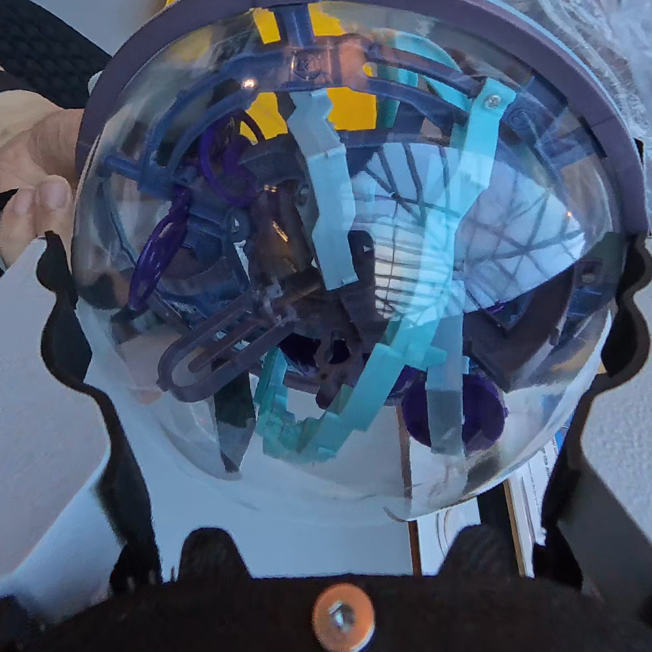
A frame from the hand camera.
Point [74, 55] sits 448 mm from the camera.
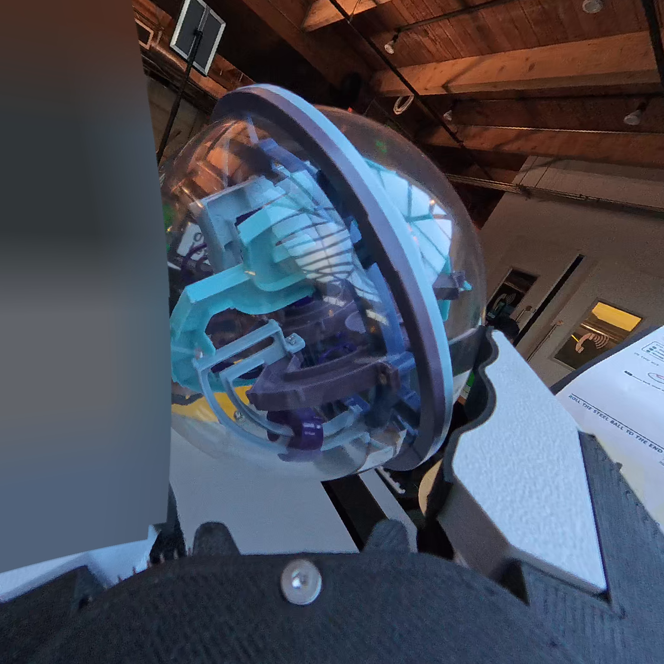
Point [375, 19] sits 4097 mm from the camera.
